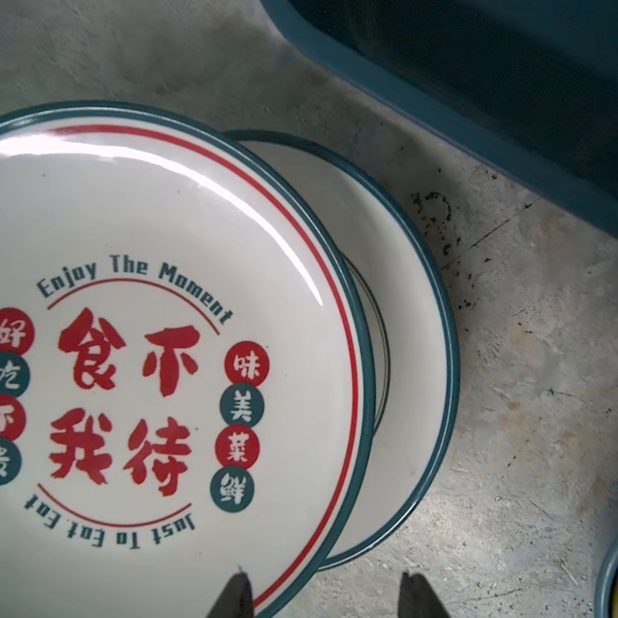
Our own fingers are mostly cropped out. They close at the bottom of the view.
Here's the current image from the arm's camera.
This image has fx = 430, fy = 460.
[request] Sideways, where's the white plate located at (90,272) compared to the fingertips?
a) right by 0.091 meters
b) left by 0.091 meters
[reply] b)
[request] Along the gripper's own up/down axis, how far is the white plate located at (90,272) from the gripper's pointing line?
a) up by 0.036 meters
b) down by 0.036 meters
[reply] a)
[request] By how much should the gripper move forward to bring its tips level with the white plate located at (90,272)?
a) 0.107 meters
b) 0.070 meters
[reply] a)
